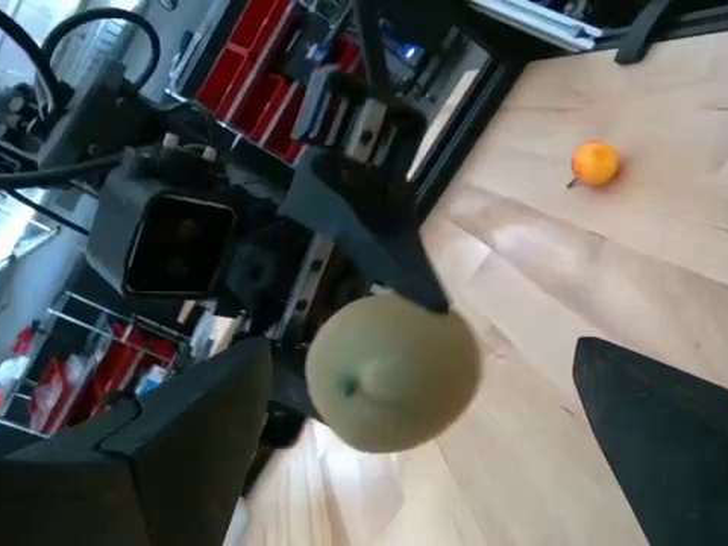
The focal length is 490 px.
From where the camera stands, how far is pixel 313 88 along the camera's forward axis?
20.2cm

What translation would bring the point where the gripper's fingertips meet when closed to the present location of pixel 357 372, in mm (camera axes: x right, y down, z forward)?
(-16, 8, 32)

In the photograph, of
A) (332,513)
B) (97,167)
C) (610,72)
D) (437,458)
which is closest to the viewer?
(97,167)

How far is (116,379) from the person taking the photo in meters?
4.637

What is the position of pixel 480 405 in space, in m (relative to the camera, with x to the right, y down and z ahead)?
(0.081, 0.092, 0.338)

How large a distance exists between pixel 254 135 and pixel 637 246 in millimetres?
4308

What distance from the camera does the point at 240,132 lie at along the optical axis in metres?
4.271

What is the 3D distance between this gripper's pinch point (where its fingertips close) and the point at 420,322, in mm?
41

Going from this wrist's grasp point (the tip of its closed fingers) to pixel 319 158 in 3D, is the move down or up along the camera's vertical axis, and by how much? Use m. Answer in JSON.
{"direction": "up", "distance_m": 0.064}

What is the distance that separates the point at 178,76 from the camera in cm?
424.6

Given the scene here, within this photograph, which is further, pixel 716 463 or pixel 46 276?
pixel 46 276

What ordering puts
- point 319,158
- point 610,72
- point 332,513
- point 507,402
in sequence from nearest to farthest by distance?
1. point 319,158
2. point 507,402
3. point 610,72
4. point 332,513

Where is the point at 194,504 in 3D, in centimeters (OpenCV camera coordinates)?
(-2.5, 3.5, 7.4)

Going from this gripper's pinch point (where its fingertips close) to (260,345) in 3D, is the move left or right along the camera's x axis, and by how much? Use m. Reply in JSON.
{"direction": "left", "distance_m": 0.036}

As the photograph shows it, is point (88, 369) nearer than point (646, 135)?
No

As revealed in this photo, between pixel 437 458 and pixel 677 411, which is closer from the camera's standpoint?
pixel 677 411

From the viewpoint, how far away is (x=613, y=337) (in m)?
0.269

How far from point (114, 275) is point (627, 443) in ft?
0.593

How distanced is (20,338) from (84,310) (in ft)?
1.995

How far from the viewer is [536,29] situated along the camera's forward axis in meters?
0.475

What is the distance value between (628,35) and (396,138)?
11.10 inches

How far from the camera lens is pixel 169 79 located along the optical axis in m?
4.249

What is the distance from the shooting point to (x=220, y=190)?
0.698 feet

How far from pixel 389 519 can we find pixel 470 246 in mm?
244

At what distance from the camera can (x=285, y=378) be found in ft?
0.665

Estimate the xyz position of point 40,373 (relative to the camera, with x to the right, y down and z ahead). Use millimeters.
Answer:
(-3013, 941, 4639)

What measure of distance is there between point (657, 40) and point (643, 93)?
53 millimetres
